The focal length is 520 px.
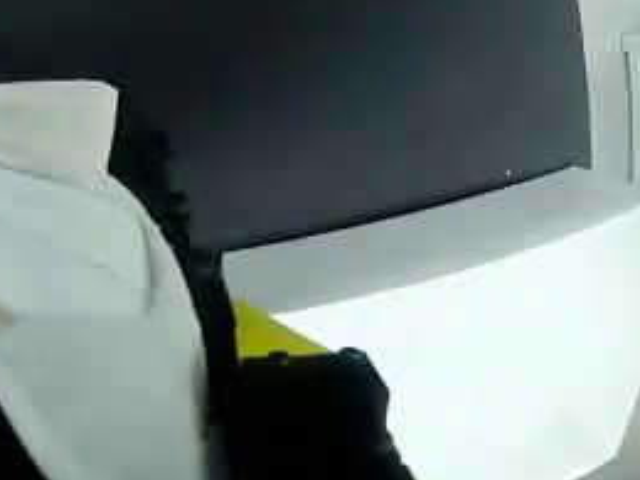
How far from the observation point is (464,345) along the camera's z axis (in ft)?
1.21

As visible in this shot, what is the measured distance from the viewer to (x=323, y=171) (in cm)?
45.1

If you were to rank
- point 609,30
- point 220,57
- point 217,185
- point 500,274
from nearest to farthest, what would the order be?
point 500,274
point 220,57
point 217,185
point 609,30

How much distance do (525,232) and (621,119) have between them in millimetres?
1356

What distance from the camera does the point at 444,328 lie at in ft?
1.18

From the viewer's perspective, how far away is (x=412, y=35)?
43.1 centimetres

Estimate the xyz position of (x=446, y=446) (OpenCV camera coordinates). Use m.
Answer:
(0.112, 0.173, 0.401)

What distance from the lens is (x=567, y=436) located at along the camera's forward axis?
0.44m

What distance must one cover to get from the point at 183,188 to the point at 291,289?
5.60 inches

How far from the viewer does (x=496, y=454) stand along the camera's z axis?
42.0cm

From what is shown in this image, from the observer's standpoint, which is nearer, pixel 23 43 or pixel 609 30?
pixel 23 43

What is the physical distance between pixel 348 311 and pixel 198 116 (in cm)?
20.5

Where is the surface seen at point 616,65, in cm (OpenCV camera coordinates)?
(95.6, -45.4, 136.3)

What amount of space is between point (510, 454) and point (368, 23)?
40.5 cm

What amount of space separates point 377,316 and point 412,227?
125 mm

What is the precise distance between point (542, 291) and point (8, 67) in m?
0.47

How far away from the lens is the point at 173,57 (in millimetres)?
392

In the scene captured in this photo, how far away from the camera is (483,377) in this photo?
384mm

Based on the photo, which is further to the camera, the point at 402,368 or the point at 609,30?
the point at 609,30

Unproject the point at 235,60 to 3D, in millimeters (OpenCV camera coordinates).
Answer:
(-68, -147, 404)

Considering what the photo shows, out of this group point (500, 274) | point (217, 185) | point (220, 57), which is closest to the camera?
point (500, 274)

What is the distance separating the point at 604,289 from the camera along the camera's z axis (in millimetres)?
390
